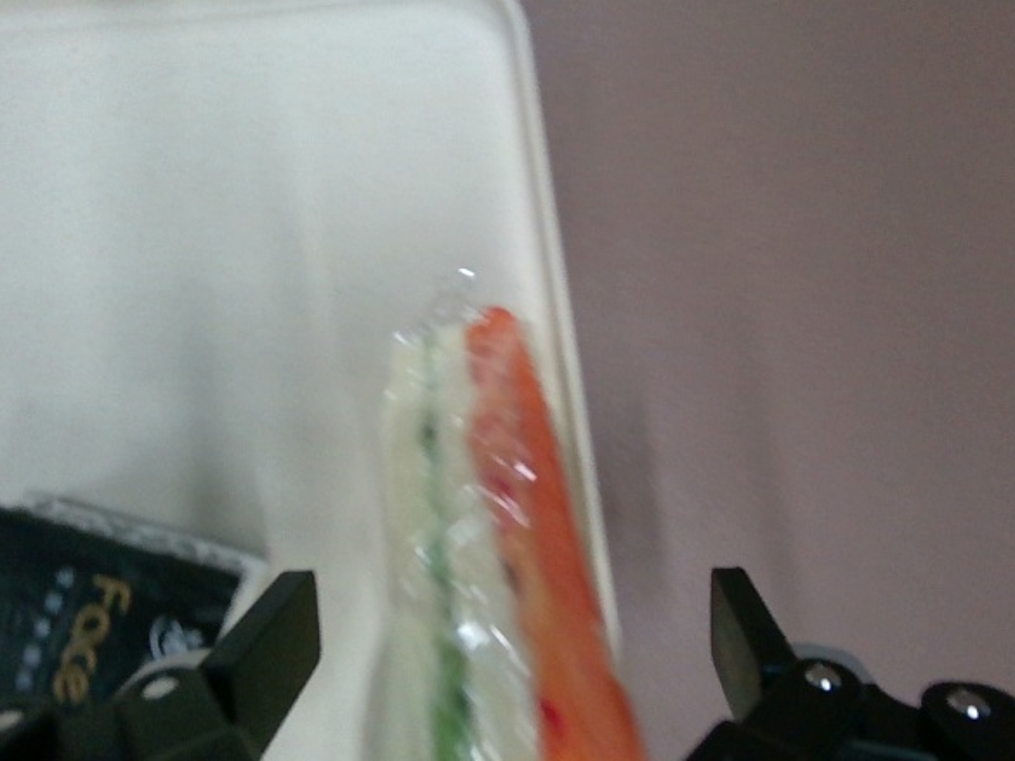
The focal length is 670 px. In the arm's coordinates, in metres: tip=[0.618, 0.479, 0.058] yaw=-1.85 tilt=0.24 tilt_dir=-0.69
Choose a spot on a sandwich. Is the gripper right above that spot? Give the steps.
Sandwich: pixel (497, 517)
Going straight down, the gripper lands at: (519, 557)
Gap right in the picture ≈ -0.006 m
Gap up in the picture ≈ 0.010 m
Picture right, in the arm's axes = (cos(yaw), sin(yaw)) = (cos(-1.85), sin(-1.85)) = (-0.276, -0.961)
Picture up, in the arm's axes = (-sin(yaw), cos(yaw)) = (0.961, -0.276)
Move = gap right × picture right + gap up × picture up = -0.006 × (-0.276, -0.961) + 0.010 × (0.961, -0.276) = (0.011, 0.003) m
Target = tip + move = (0.618, 0.479) + (0.011, 0.003) = (0.629, 0.482) m
Distance to move = √(0.011² + 0.003²) = 0.011 m
Lined up (within 0.02 m)? 0.011 < 0.02, so yes
